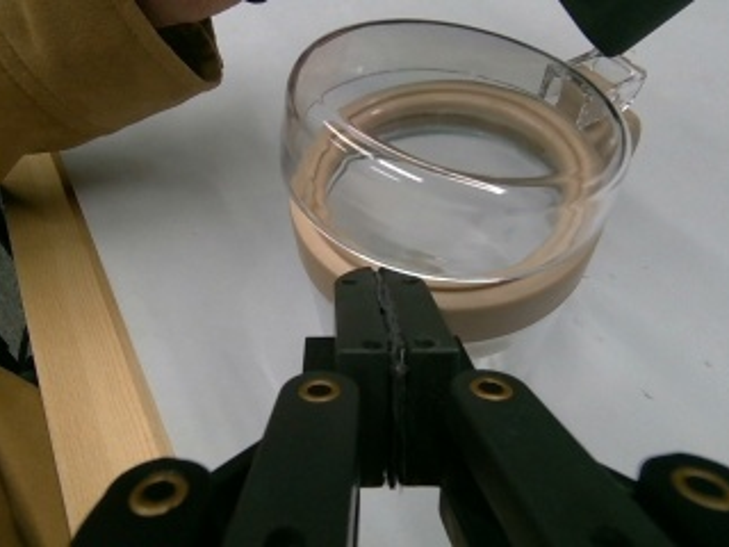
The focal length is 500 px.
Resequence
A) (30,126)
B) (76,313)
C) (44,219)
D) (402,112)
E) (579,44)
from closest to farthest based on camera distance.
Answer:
(402,112) < (30,126) < (76,313) < (44,219) < (579,44)

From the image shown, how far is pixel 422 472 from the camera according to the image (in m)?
0.08

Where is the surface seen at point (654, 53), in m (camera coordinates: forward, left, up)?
(0.296, -0.168, 0.127)

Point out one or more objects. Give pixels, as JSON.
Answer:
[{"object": "tan band", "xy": [536, 301]}]

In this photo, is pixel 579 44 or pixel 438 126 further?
pixel 579 44

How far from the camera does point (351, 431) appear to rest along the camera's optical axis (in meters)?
0.06

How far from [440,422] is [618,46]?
0.10 m

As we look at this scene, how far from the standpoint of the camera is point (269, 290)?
219 mm

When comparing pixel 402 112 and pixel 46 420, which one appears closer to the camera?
pixel 402 112

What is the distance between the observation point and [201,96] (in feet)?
0.98

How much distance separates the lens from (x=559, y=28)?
317 mm

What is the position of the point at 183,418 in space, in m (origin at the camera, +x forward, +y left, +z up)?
(0.188, 0.071, -0.056)

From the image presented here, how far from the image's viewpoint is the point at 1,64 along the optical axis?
0.599 feet

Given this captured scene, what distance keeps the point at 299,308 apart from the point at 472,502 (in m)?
0.15

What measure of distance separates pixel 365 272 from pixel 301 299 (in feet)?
0.32

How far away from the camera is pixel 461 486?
7.0cm

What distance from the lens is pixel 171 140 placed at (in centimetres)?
27.9

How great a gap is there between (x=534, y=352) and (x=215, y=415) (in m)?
0.13
